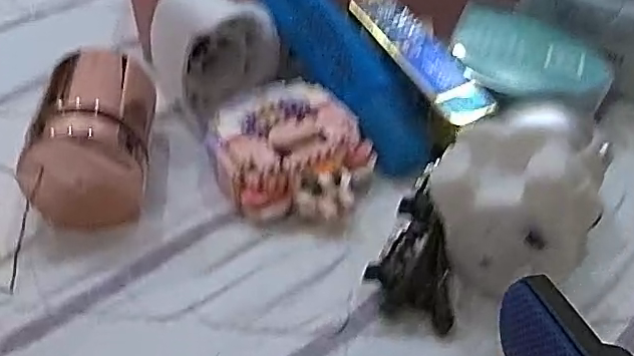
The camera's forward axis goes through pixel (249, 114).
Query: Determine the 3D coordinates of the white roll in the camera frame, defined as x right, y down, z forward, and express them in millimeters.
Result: (-10, -22, 241)
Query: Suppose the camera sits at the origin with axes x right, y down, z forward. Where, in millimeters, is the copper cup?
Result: (-51, 19, 198)
